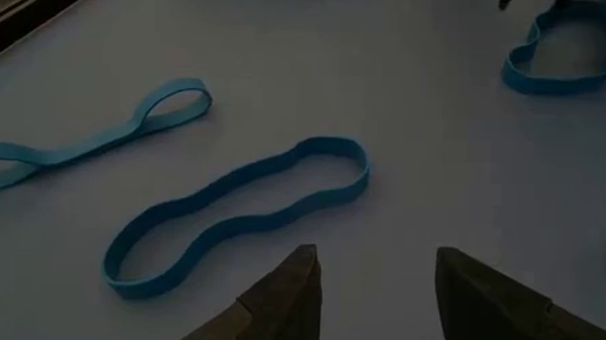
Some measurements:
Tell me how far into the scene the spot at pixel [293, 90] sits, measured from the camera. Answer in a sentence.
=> The image puts the spot at pixel [293, 90] at a depth of 33.2 cm.
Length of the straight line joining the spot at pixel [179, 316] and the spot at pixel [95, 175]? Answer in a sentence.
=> The spot at pixel [95, 175] lies at a distance from the spot at pixel [179, 316] of about 12.1 cm.
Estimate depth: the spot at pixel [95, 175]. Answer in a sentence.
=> By my estimate, the spot at pixel [95, 175] is 28.5 cm from the camera.
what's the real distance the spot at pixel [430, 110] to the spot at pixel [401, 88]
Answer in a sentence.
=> Measured in 3D, the distance from the spot at pixel [430, 110] to the spot at pixel [401, 88] is 3.2 cm.
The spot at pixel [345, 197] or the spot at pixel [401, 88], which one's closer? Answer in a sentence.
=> Comparing the spot at pixel [401, 88] and the spot at pixel [345, 197], the smaller distance from the camera belongs to the spot at pixel [345, 197].
